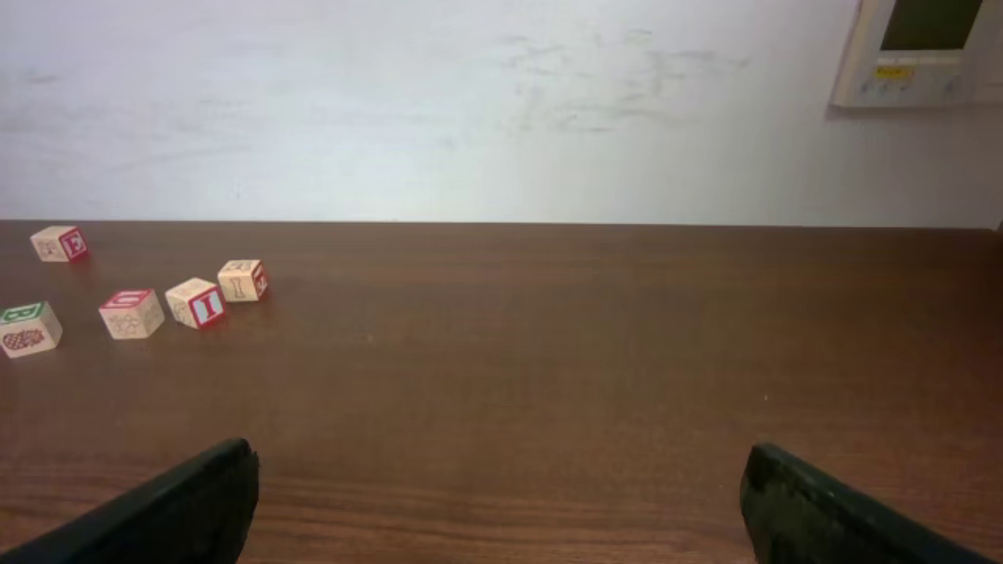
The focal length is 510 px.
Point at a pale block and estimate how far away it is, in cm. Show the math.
Location: (28, 323)
Edges: (24, 306), (34, 351)
Apparent size = sqrt((34 - 24)^2 + (351 - 306)^2) = 46 px
Physical size: about 3.6 cm
Distance = focal length * physical size / apparent size = 510 * 3.6 / 46 = 39.9 cm
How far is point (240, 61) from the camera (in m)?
0.549
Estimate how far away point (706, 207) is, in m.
0.613
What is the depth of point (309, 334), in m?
0.429
